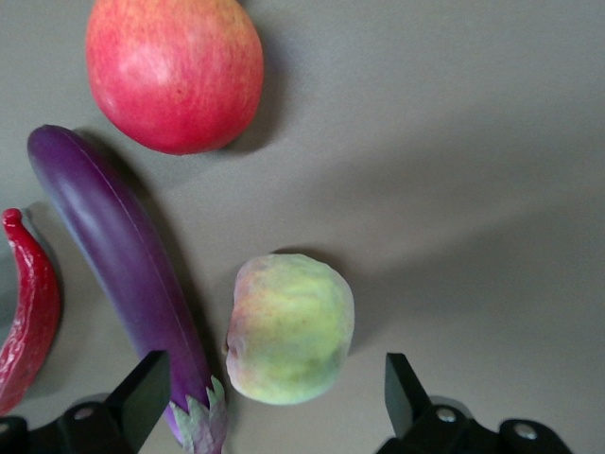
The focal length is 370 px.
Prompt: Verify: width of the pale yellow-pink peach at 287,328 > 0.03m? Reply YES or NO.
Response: YES

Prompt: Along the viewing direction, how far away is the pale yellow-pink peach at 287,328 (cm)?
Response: around 16.8cm

